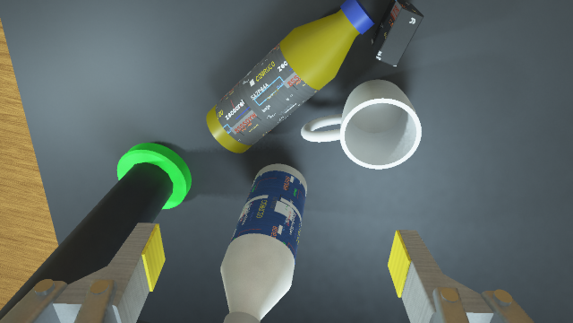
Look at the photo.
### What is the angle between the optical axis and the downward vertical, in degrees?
~33 degrees.

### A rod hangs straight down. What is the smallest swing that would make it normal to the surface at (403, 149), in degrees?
~88 degrees.

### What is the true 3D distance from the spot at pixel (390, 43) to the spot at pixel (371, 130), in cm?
~12.2 centimeters.

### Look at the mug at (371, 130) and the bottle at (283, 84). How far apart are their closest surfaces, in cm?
~1.8 centimeters.

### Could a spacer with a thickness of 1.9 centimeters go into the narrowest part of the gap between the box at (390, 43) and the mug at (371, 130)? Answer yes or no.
Yes.

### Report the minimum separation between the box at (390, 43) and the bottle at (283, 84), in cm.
~0.8 centimeters.

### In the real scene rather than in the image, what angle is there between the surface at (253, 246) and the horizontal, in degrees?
~88 degrees.

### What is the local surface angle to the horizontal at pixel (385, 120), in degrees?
~0 degrees.

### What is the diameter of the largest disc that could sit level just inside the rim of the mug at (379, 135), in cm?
~6.3 centimeters.

